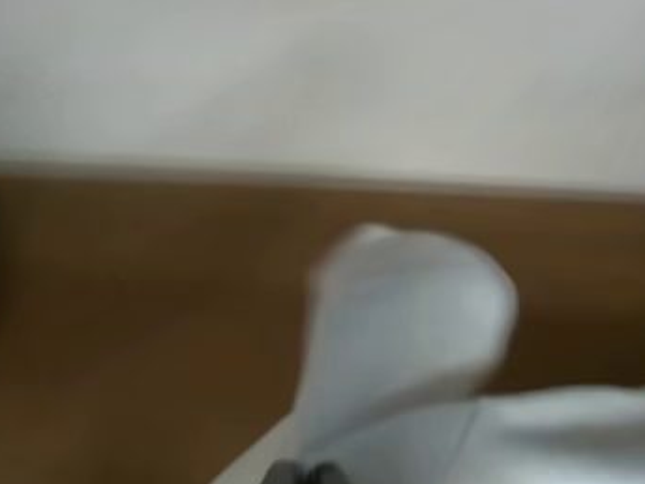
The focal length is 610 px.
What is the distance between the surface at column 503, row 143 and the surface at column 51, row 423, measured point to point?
53.3 cm
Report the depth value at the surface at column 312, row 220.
70.5 cm
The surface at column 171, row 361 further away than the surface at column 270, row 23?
yes
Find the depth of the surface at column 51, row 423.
60.6 cm
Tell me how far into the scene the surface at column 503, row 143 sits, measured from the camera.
59.9 cm
